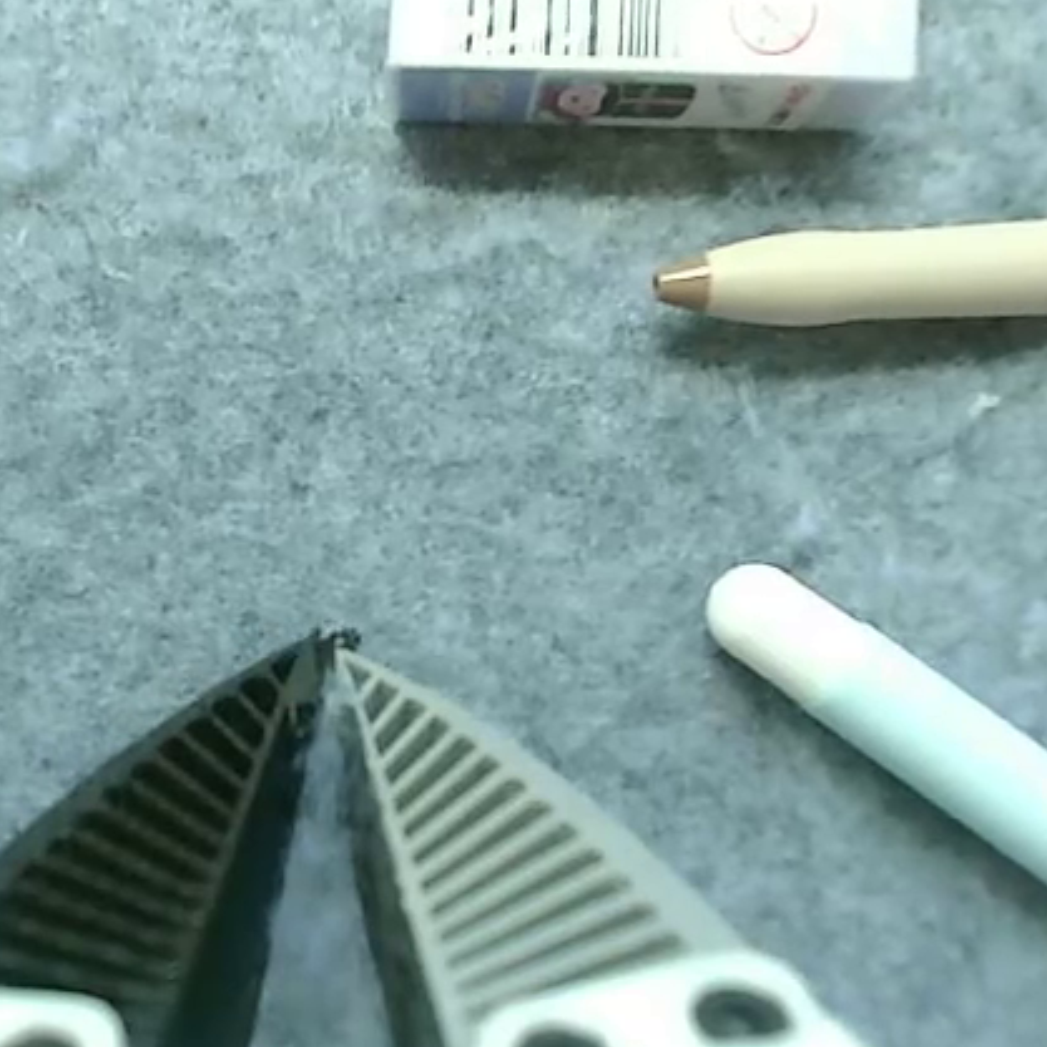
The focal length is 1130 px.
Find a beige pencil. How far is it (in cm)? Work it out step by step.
Pixel: (930, 272)
Edge pixels: (909, 229), (912, 319)
Apparent size = √((912 − 909)² + (319 − 229)²) = 90 px
True size ≈ 1.0 cm
Distance = focal length × true size ÷ apparent size = 1130 × 1.0 ÷ 90 = 12.6 cm
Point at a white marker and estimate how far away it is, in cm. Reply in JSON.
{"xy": [942, 736], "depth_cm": 12.4}
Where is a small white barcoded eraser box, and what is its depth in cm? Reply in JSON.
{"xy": [654, 33], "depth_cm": 12.7}
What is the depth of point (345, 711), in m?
0.131
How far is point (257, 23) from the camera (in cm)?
14.8
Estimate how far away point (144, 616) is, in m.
0.140
